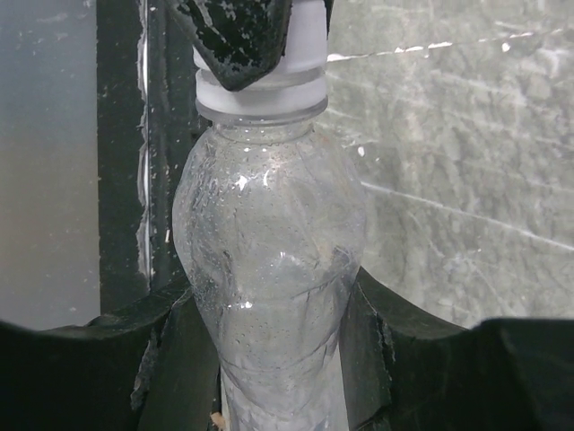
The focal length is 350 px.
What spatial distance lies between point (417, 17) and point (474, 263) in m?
0.21

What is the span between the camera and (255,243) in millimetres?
85

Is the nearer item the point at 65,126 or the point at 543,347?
the point at 543,347

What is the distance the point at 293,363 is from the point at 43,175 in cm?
36.8

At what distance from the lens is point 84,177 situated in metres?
0.34

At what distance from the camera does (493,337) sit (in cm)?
3.3

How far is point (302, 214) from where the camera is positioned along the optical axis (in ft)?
0.28

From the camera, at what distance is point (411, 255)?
288 mm

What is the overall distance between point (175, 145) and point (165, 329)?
285 millimetres

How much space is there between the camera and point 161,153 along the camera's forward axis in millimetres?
332

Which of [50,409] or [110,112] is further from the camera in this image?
[110,112]

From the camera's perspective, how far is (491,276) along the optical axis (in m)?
0.28

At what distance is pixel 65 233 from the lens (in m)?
0.34

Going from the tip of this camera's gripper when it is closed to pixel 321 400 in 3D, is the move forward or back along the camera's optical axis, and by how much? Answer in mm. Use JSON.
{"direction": "back", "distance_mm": 24}

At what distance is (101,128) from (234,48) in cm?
33.2

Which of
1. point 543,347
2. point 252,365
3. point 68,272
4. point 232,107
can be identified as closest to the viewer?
point 543,347

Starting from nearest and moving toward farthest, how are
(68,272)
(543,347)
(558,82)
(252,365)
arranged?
(543,347) < (252,365) < (558,82) < (68,272)

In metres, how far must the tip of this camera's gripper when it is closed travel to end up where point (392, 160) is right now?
0.18

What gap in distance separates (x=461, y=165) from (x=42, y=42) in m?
0.43

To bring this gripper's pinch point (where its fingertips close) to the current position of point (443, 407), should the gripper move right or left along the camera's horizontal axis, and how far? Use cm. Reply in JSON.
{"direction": "right", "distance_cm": 2.4}

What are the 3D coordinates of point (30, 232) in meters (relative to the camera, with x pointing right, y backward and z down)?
(-0.267, -0.353, 0.018)

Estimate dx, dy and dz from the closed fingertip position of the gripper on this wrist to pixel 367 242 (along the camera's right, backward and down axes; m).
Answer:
(0.067, -0.146, 0.006)

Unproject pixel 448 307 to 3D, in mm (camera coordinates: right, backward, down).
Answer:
(124, -280, 75)

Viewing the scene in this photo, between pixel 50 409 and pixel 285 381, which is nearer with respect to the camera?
pixel 50 409

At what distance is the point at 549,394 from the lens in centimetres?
3.0

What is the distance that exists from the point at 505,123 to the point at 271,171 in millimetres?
273

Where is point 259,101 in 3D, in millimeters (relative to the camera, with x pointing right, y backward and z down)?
(-7, -75, -24)
